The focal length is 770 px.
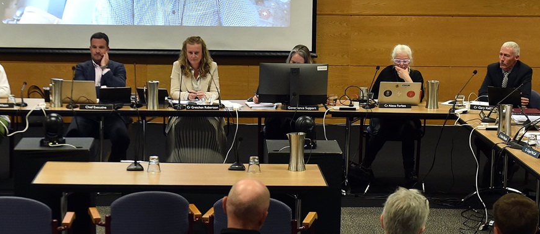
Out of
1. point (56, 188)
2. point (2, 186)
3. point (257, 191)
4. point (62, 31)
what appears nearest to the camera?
point (257, 191)

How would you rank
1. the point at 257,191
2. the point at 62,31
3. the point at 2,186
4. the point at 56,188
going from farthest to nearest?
1. the point at 62,31
2. the point at 2,186
3. the point at 56,188
4. the point at 257,191

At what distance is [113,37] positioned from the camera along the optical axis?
8.04 m

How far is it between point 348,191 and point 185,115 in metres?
1.39

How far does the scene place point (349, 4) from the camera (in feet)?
27.2

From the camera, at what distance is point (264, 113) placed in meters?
5.89

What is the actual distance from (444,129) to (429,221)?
347 centimetres

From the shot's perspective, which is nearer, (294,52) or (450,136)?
(294,52)

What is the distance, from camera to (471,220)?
5.38m

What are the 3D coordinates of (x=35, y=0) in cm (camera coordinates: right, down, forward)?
(-248, -123, 794)

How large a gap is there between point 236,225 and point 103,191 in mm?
1332

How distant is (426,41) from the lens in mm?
8433

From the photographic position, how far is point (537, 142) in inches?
197

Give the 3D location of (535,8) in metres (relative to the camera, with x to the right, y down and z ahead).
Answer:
(2.87, -1.17, 8.41)

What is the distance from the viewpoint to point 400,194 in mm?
2661

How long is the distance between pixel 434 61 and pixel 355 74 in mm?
867

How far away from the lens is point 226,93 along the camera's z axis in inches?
327

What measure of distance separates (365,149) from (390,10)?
8.08 feet

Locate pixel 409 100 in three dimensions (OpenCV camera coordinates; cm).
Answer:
(111, -13, 619)

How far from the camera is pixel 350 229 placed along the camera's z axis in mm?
5079

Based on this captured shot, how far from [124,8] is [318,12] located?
6.82 feet

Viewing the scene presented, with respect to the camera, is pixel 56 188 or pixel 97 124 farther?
pixel 97 124

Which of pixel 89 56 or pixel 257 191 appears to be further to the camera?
pixel 89 56
